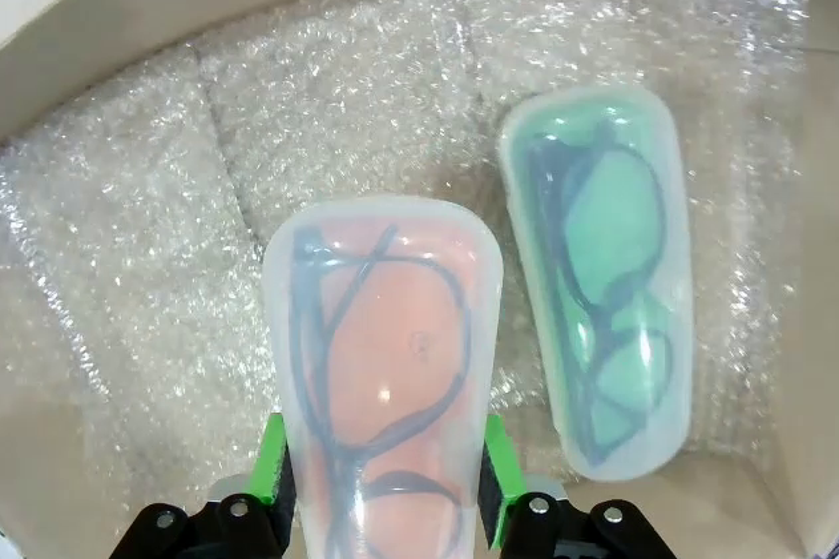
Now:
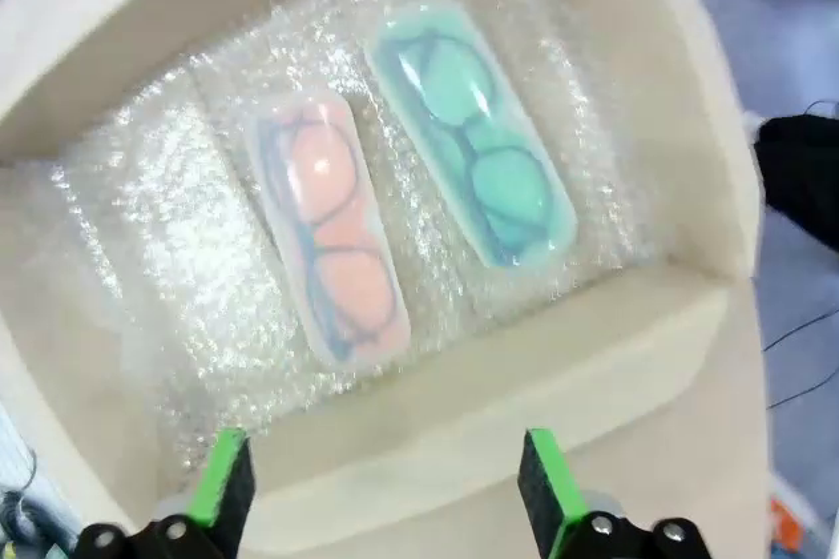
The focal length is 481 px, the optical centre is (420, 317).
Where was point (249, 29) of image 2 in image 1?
[308, 29]
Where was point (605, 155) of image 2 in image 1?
[738, 334]
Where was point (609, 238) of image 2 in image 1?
[698, 417]
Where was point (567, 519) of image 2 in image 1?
on the gripper
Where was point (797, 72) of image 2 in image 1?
out of view
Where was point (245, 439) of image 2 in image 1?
on the gripper
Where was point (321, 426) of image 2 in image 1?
hidden
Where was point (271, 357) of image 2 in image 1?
hidden
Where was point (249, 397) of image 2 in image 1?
hidden
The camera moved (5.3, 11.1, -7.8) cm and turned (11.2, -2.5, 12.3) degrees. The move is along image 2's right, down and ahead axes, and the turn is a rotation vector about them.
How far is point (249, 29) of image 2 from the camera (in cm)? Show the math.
Same point in image 1: (308, 29)
Lens distortion: too large to triangulate
Depth by eye: about 24.0 cm
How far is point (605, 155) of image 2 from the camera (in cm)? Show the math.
Same point in image 1: (738, 334)
Lens distortion: too large to triangulate
Depth by eye: about 26.8 cm
